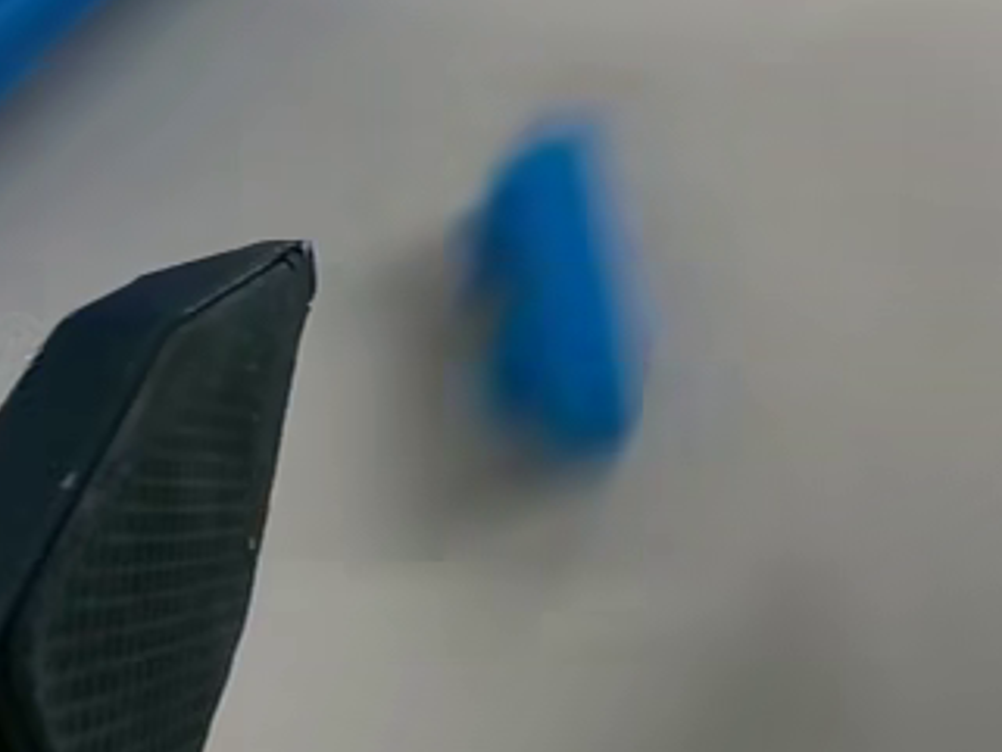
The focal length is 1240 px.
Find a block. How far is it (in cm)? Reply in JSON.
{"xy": [554, 285], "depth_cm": 13.2}
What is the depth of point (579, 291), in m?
0.132
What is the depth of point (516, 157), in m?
0.142
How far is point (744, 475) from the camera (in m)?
0.125
